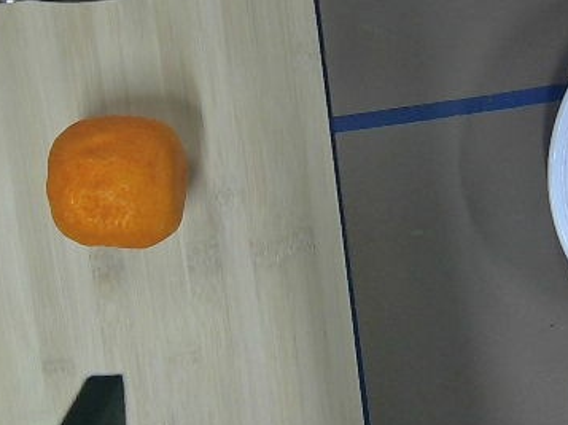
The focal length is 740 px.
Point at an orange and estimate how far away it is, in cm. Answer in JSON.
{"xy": [115, 167], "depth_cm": 36.8}
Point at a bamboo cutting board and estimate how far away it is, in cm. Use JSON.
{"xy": [221, 322], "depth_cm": 44.8}
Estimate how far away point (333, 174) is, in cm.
44.1
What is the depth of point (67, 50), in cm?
42.6
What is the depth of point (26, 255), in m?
0.439
